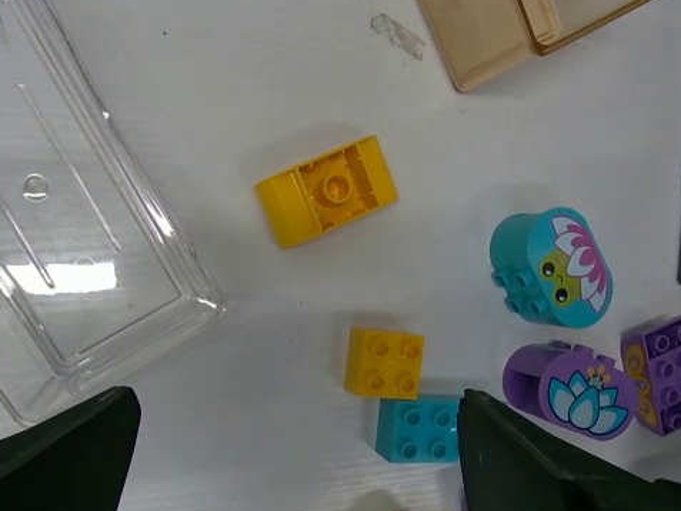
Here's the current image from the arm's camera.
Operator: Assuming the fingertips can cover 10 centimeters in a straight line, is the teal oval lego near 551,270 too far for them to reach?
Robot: Yes.
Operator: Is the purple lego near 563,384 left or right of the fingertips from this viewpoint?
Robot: Right.
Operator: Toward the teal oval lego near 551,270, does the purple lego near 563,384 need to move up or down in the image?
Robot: Up.
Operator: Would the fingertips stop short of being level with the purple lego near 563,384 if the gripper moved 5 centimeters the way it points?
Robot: Yes.
